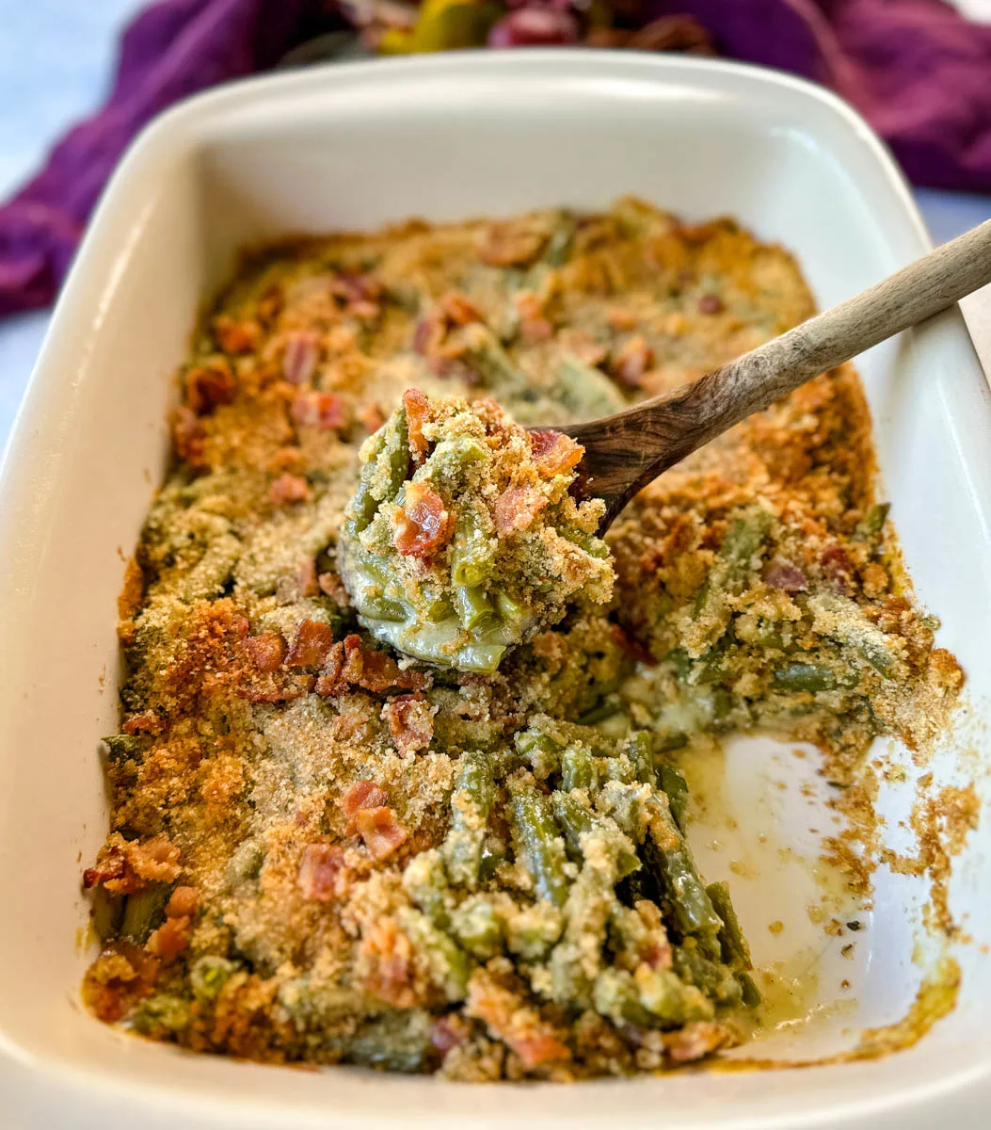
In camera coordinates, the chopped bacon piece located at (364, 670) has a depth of 37.2 centimetres.
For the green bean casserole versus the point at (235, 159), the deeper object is the point at (235, 159).
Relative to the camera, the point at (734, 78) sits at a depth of 46.2 centimetres.
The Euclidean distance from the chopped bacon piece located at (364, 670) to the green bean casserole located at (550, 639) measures 5.1 centimetres.
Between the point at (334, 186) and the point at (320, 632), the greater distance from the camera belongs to the point at (334, 186).
